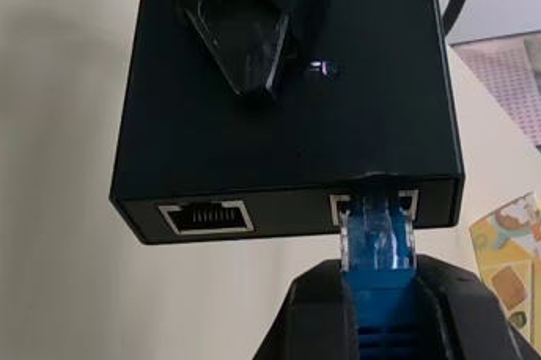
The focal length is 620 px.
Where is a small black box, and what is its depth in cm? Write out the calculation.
Pixel: (213, 165)
Opposite edges: (123, 116), (449, 97)
Span in the image = √((449 − 123)² + (116 − 97)²) = 327 px
True span ≈ 6.0 cm
Depth = focal length × true span / span in the image = 620 × 6.0 / 327 = 11.4 cm
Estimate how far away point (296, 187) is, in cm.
10.6
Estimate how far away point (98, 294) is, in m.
0.205
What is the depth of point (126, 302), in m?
0.212
